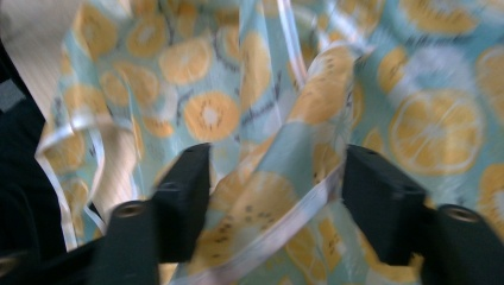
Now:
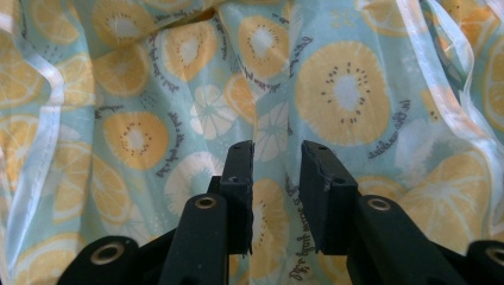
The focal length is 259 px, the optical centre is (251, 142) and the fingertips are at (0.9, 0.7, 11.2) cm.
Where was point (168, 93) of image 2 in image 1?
[225, 71]
